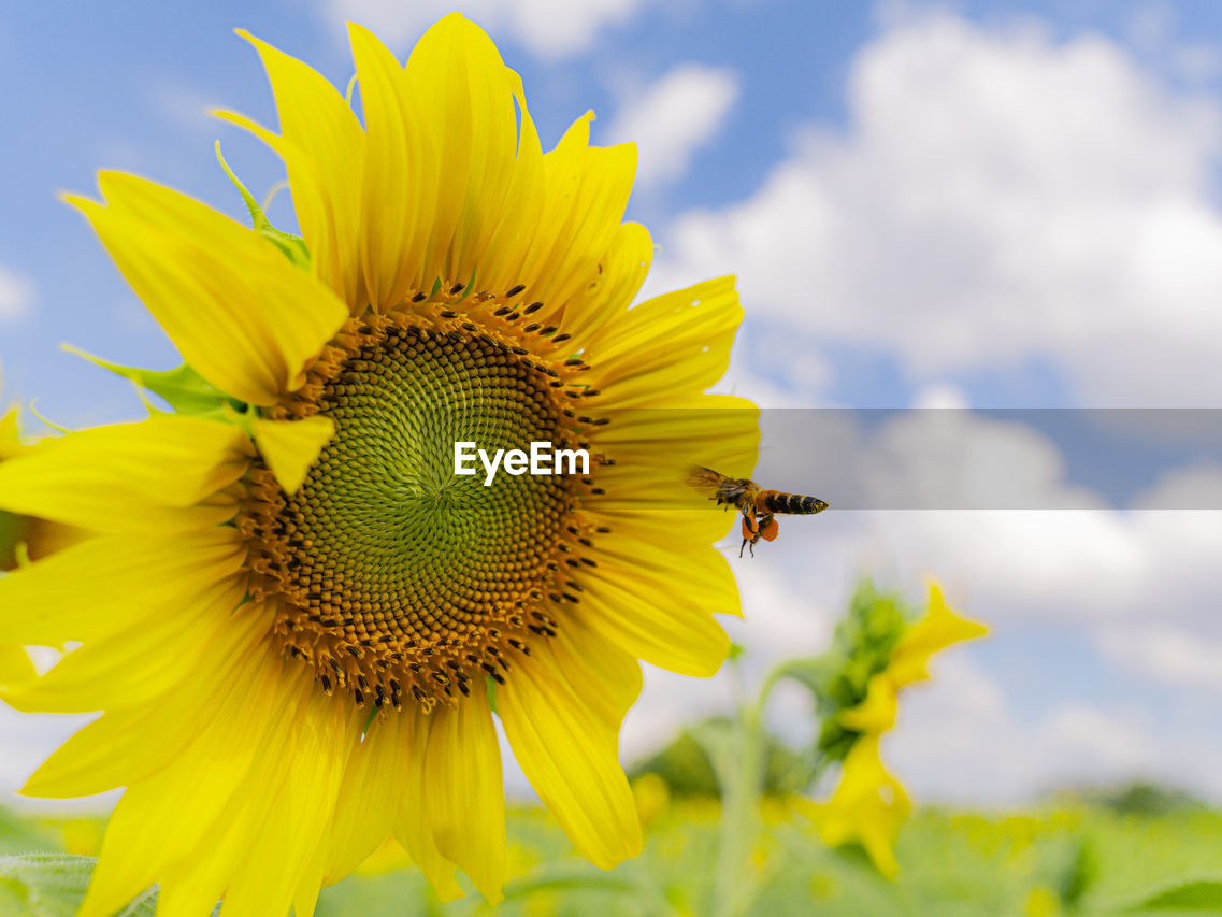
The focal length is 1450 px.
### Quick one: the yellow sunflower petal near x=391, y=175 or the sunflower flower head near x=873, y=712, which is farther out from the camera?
The sunflower flower head is the farther one.

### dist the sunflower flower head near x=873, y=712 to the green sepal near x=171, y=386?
Roughly 0.354 metres.

